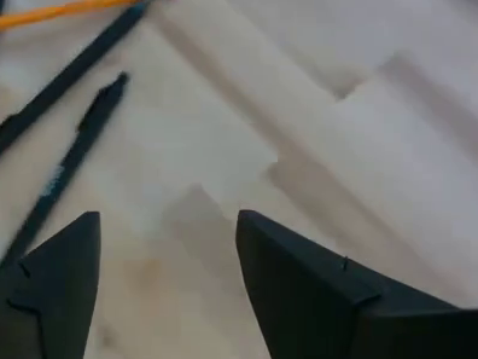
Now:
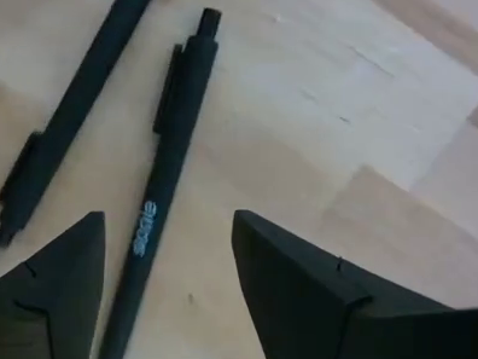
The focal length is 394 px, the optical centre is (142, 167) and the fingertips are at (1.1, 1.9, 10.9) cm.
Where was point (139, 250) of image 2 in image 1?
[46, 191]
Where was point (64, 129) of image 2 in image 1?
[28, 116]
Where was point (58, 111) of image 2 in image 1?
[28, 105]
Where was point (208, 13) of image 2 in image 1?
[123, 74]
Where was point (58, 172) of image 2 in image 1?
[17, 139]
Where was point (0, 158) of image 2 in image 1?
out of view
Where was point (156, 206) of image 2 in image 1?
[65, 168]
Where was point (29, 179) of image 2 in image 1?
[0, 136]
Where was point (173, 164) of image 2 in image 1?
[82, 148]
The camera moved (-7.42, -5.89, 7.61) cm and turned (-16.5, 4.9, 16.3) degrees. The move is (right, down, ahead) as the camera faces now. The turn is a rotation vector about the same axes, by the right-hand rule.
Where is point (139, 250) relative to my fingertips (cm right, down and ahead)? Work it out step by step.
Match in image 1: (46, 191)
Lens distortion: small
With the camera's turn undone = (46, 191) rotated by (16.5, -4.9, -16.3) degrees = (3, 109)
Parallax in y = 109 - 250 = -141 px
Pixels from centre = 109 - 167 = -58 px
Depth = (focal length * move down - pixels from centre * move ahead) / parallax = (394 * (-5.89) - (-58) * 7.61) / (-141) = (-2320.66 - (-441.38)) / (-141) = -1879.28 / (-141) = 13.3 cm
Right of the camera = (x - centre x) * depth / focal length = (139 - 142) * 13.3 / 394 = -0.1 cm
Down from the camera = (y - centre y) * depth / focal length = (250 - 167) * 13.3 / 394 = 2.8 cm
From the fingertips = (right, down, depth) - fingertips = (-0.1, 2.8, 13.3) - (1.1, 1.9, 10.9) = (-1.2, 0.9, 2.4) cm
Would the fingertips close on that exact spot? no
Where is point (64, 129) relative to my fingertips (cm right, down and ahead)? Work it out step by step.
Match in image 1: (28, 116)
Lens distortion: small
With the camera's turn undone = (28, 116) rotated by (16.5, -4.9, -16.3) degrees = (-47, 35)
Parallax in x = -47 - 64 = -111 px
Pixels from centre = -47 - 142 = -189 px
Depth = (focal length * move right - pixels from centre * move ahead) / parallax = (394 * (-7.42) - (-189) * 7.61) / (-111) = (-2923.48 - (-1438.29)) / (-111) = -1485.19 / (-111) = 13.4 cm
Right of the camera = (x - centre x) * depth / focal length = (64 - 142) * 13.4 / 394 = -2.7 cm
Down from the camera = (y - centre y) * depth / focal length = (129 - 167) * 13.4 / 394 = -1.3 cm
From the fingertips = (right, down, depth) - fingertips = (-2.7, -1.3, 13.4) - (1.1, 1.9, 10.9) = (-3.8, -3.2, 2.5) cm
Would the fingertips close on that exact spot? no
